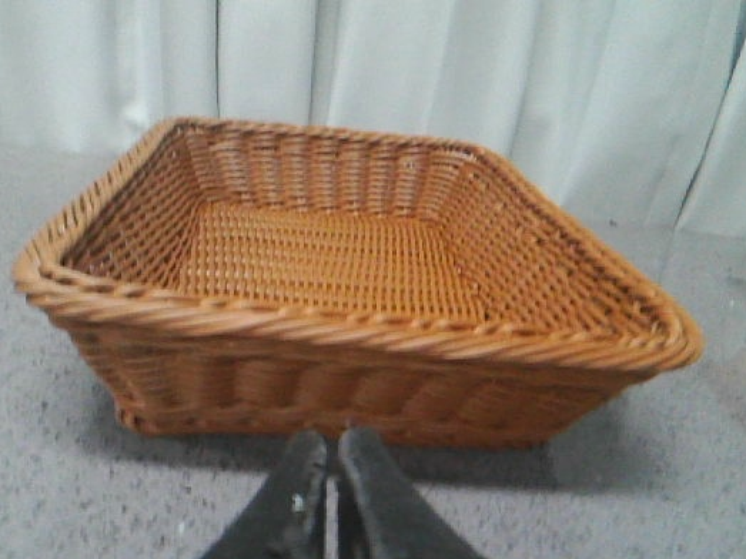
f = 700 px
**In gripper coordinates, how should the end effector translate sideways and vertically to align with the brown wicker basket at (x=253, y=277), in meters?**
The gripper should go 0.040 m left and 0.046 m down.

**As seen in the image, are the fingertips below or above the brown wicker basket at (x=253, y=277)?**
In the image, the fingertips are below the brown wicker basket at (x=253, y=277).

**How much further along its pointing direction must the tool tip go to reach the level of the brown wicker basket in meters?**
I'd say 0.277 m.

